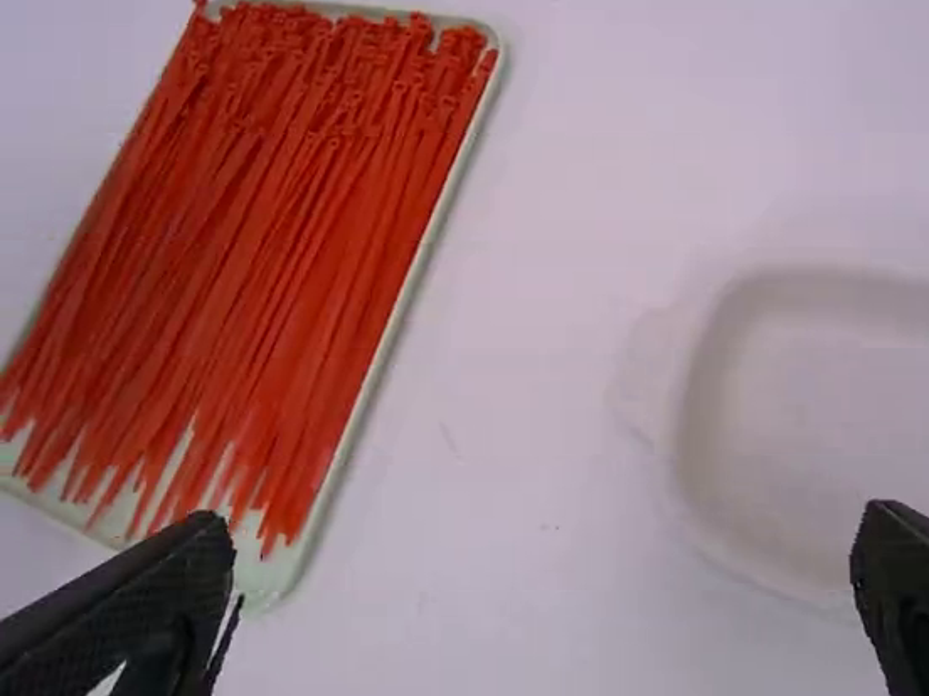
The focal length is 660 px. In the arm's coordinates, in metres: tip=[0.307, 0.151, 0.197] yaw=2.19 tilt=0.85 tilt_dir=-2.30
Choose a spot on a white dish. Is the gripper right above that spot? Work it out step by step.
White dish: at (875, 414)
Spot straight below the gripper: (670, 549)
Error right in the picture ≈ 0.097 m
Error up in the picture ≈ 0.056 m
Picture right, in the arm's axes = (cos(yaw), sin(yaw)) = (cos(2.19), sin(2.19)) = (-0.580, 0.814)
Picture up, in the arm's axes = (-sin(yaw), cos(yaw)) = (-0.814, -0.580)
Move = error right × picture right + error up × picture up = 0.097 × (-0.580, 0.814) + 0.056 × (-0.814, -0.580) = (-0.102, 0.046) m
New position = tip + move = (0.307, 0.151) + (-0.102, 0.046) = (0.205, 0.197) m
Distance to move = √((-0.102)² + 0.046²) = 0.112 m
Lined up (within 0.02 m)? 0.112 ≥ 0.02, so no
